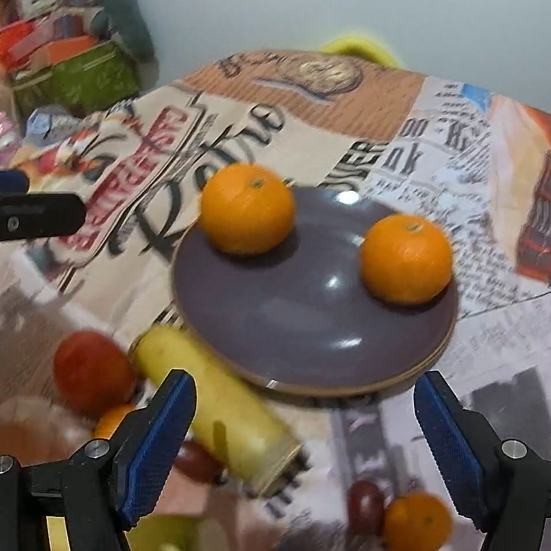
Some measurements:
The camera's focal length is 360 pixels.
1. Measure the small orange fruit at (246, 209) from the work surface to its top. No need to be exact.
Its top is 2 in up.
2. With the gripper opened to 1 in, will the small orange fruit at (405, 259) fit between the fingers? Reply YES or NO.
NO
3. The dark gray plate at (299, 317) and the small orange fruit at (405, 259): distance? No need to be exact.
About 3 in.
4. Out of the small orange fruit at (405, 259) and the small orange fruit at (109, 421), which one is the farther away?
Looks like the small orange fruit at (405, 259).
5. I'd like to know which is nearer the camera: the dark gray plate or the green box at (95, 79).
The dark gray plate is in front.
